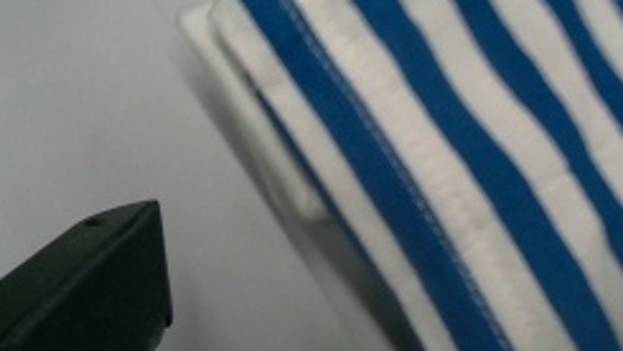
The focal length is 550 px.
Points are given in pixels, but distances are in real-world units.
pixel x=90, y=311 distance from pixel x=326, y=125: 51 mm
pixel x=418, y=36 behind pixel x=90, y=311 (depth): 35 mm
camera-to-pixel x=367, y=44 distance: 109 mm
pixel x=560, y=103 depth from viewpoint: 108 mm
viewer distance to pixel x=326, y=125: 105 mm
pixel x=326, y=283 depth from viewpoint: 128 mm
